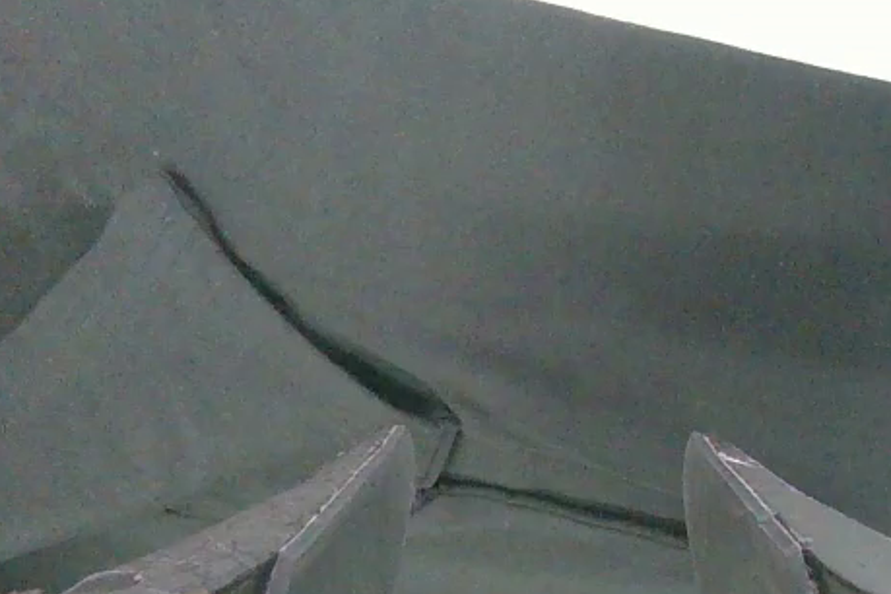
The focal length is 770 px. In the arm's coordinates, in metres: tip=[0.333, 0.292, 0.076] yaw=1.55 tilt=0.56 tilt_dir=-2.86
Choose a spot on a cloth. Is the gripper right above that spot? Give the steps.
Cloth: pixel (759, 220)
Spot straight below the gripper: (595, 339)
Offset right in the image ≈ 0.041 m
Offset up in the image ≈ 0.035 m
Image right, in the arm's axes = (cos(yaw), sin(yaw)) = (cos(1.55), sin(1.55)) = (0.021, 1.000)
Image up, in the arm's axes = (-sin(yaw), cos(yaw)) = (-1.000, 0.021)
Move = offset right × image right + offset up × image up = 0.041 × (0.021, 1.000) + 0.035 × (-1.000, 0.021) = (-0.034, 0.042) m
Goal = tip + move = (0.333, 0.292) + (-0.034, 0.042) = (0.299, 0.334) m
Distance to move = √((-0.034)² + 0.042²) = 0.054 m
Lined up (within 0.02 m)? 0.054 ≥ 0.02, so no
